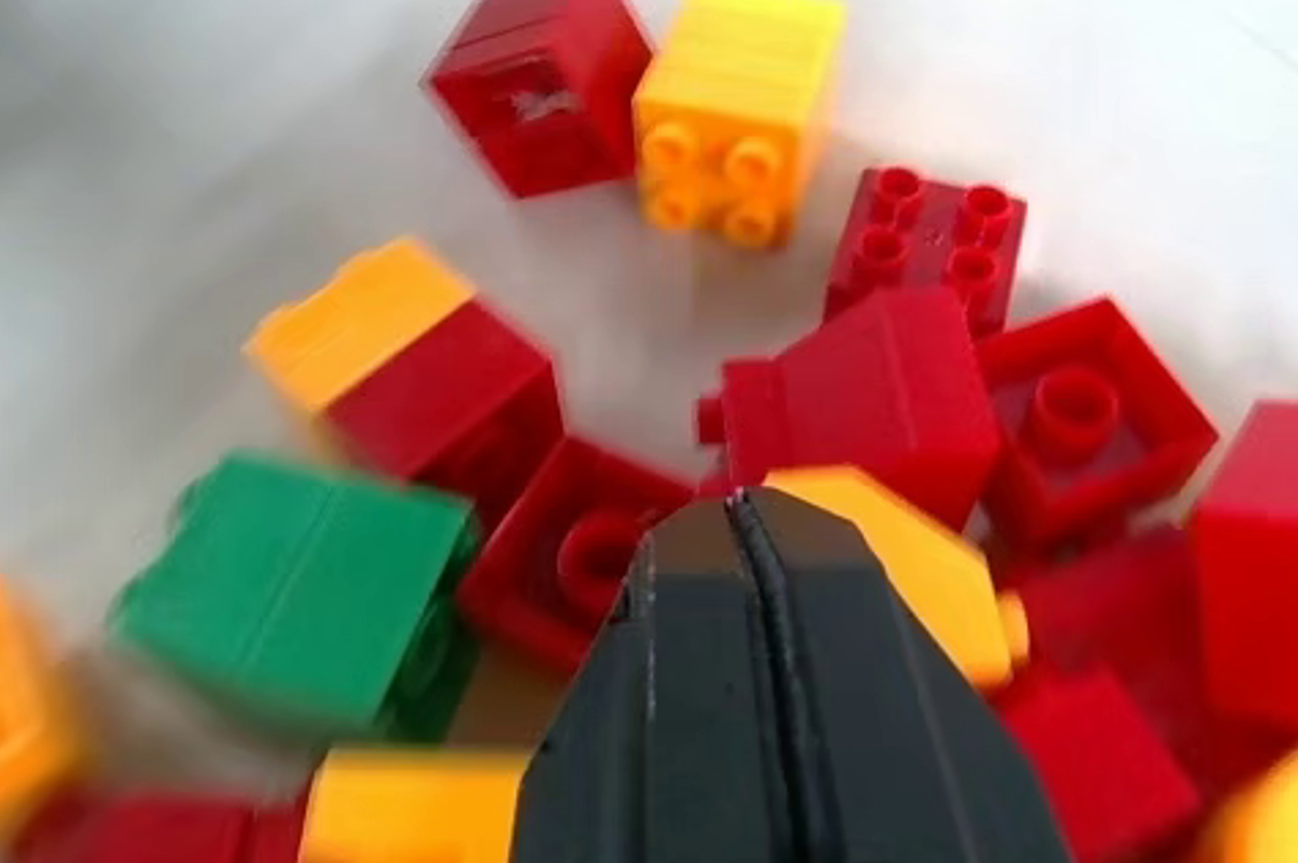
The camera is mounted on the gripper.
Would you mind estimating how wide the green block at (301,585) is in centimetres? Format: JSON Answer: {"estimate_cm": 3.8}
